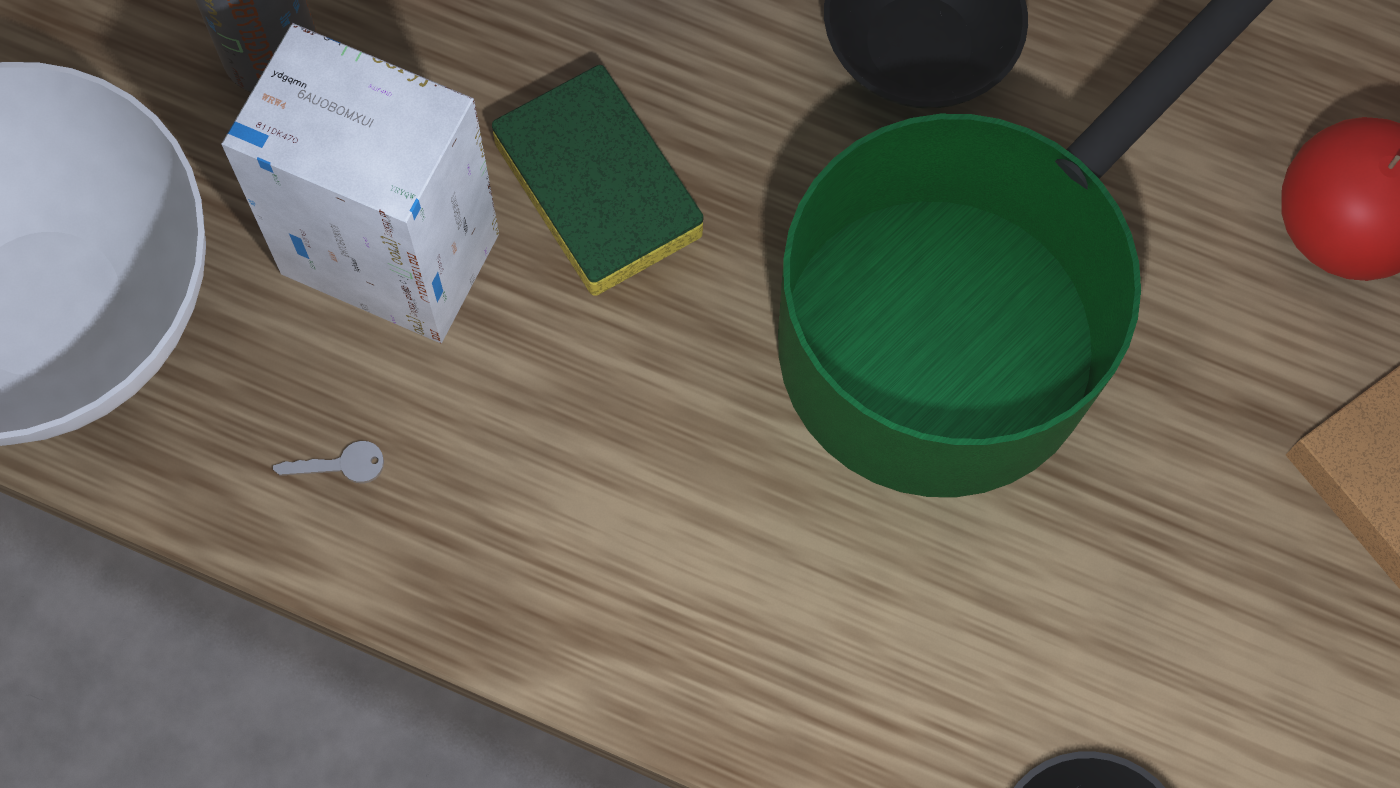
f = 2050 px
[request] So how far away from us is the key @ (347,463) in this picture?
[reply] 103.1 cm, roughly.
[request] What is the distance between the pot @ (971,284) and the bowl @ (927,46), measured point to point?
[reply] Roughly 14.0 cm.
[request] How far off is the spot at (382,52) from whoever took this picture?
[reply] Looks like 111.1 cm.
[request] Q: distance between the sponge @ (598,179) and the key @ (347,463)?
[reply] It's about 19.4 cm.
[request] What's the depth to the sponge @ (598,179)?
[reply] The camera is 106.1 cm from the sponge @ (598,179).
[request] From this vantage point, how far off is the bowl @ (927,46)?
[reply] Depth: 111.3 cm.
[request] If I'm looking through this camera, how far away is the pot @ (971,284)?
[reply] 106.8 cm or so.
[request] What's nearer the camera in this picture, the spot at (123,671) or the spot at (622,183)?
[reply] I'd say the spot at (622,183).
